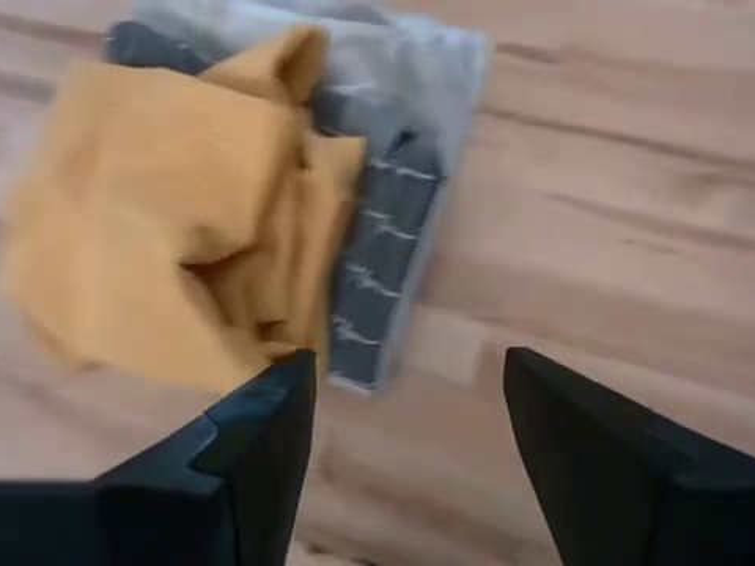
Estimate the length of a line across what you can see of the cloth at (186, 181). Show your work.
Actual size ≈ 16.8 cm
Endpoints: (151, 376), (206, 71)
Apparent size = √((206 − 151)² + (376 − 71)²) = 310 px
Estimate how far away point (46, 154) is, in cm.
34.1
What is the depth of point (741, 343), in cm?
28.2
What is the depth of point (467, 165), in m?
0.322
